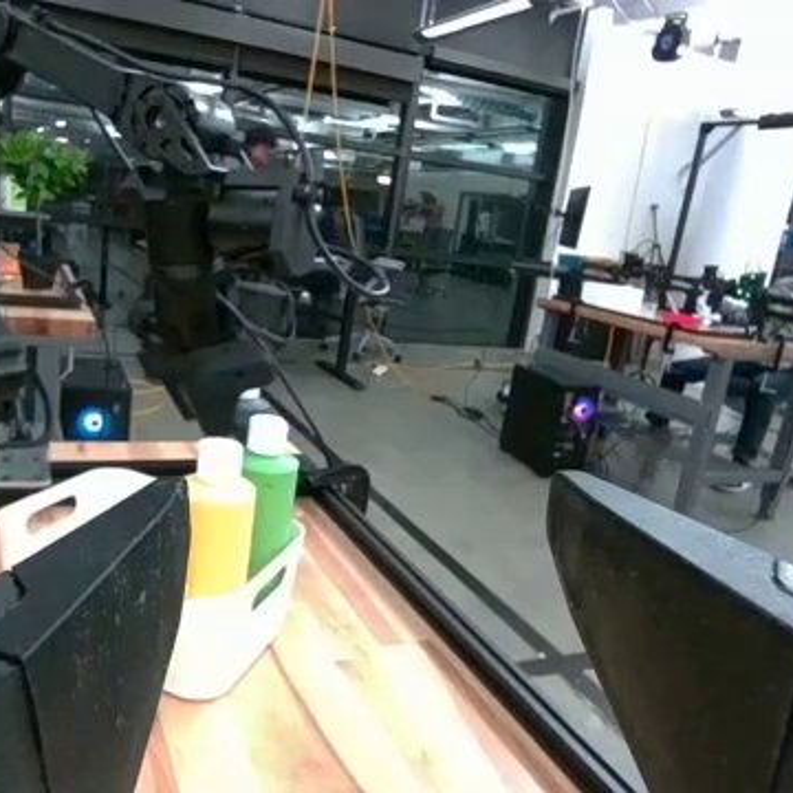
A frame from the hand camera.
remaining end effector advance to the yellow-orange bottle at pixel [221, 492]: 292 millimetres.
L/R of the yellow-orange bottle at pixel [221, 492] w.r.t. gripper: Left.
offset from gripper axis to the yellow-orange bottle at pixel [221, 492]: Left 71 millimetres, down 151 millimetres.
